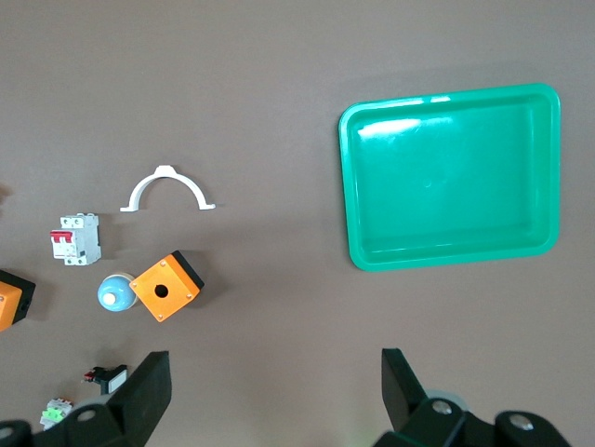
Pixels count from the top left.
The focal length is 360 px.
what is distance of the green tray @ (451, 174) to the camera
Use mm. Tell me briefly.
From the viewpoint of this photo, the green tray @ (451, 174) is 578 mm away.
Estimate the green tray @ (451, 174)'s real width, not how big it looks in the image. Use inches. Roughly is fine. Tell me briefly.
The breadth of the green tray @ (451, 174) is about 13 in.
